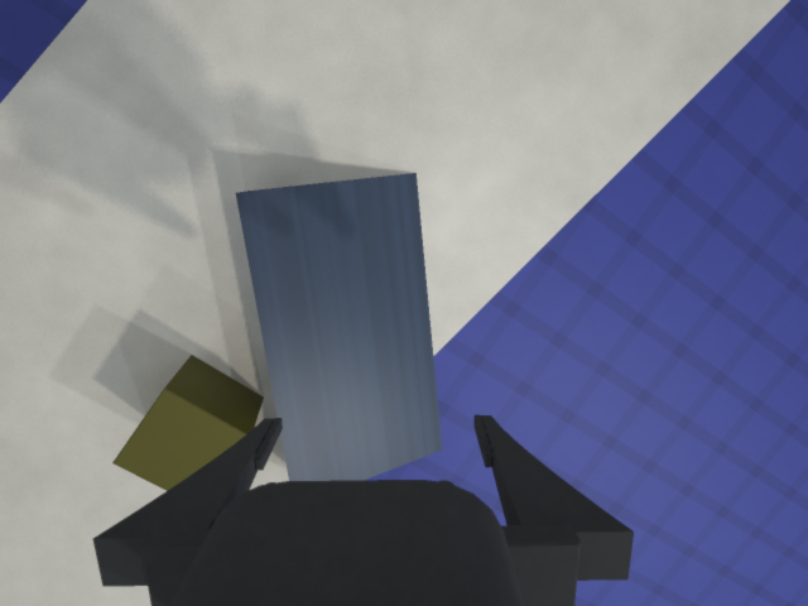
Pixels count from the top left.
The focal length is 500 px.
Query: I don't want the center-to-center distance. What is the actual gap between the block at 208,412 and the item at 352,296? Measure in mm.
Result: 10
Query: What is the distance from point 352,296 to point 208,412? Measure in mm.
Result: 82
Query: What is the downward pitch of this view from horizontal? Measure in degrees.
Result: 74
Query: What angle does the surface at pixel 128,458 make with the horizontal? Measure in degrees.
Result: 0
